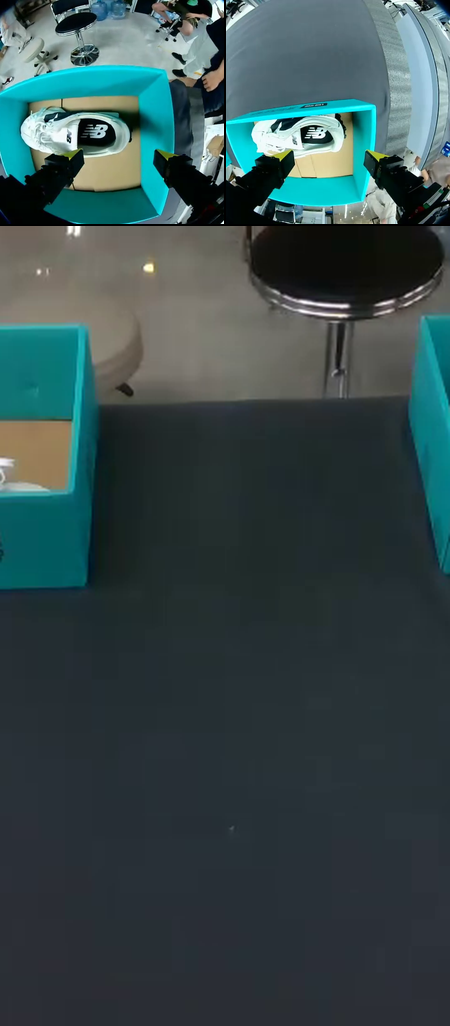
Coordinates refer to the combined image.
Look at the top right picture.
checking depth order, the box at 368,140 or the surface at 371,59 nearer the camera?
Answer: box at 368,140
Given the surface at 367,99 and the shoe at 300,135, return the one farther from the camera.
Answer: surface at 367,99
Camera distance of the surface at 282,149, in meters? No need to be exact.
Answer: 0.20
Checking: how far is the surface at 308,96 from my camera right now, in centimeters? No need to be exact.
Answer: 27
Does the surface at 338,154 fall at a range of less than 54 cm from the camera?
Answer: yes
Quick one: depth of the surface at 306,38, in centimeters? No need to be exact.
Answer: 24
